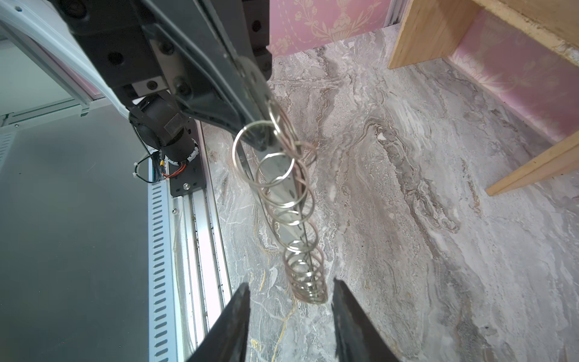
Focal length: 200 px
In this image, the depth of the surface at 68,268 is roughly 0.363 meters.
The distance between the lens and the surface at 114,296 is 0.337 meters.
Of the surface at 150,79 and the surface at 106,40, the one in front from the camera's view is the surface at 106,40.
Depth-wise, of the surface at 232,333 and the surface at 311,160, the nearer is the surface at 232,333.
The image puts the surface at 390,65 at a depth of 0.573 meters.
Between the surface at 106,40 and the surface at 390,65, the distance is 0.646 meters.
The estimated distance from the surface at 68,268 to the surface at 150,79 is 0.446 meters.
